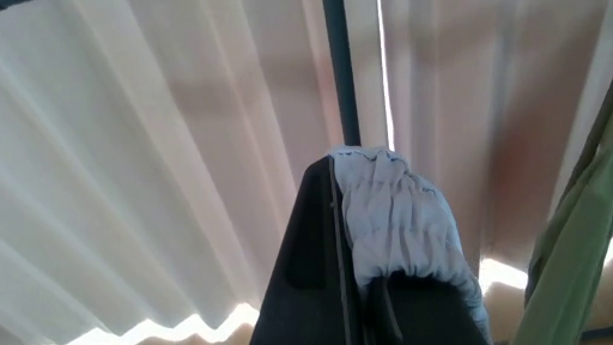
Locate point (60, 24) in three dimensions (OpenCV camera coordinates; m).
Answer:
(-0.384, -0.231, 0.615)

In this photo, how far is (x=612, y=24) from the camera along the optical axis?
713 mm

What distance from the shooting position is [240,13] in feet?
2.10

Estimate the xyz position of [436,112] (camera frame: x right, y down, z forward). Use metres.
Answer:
(0.269, -0.125, 0.802)

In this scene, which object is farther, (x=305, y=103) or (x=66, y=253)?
(x=66, y=253)

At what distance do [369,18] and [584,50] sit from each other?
0.44 metres

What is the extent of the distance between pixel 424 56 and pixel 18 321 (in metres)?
1.34

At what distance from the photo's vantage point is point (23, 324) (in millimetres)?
1158

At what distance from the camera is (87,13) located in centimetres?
61.1

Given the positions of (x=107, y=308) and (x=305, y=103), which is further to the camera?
(x=107, y=308)

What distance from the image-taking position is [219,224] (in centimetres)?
95.5

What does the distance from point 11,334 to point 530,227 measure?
1596 millimetres

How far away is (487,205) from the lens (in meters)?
1.01

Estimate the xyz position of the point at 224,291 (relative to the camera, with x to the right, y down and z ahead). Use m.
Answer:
(-0.241, 0.351, 1.130)

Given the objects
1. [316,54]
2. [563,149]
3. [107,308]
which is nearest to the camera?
[316,54]

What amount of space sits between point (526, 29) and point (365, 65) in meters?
0.30

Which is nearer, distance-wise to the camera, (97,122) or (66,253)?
(97,122)

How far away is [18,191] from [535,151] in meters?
1.16

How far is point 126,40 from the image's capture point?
2.117 ft

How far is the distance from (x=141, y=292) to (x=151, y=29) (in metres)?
0.77

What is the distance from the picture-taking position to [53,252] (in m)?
0.96

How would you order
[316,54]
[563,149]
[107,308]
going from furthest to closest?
[107,308]
[563,149]
[316,54]

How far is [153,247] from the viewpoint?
97.5 cm
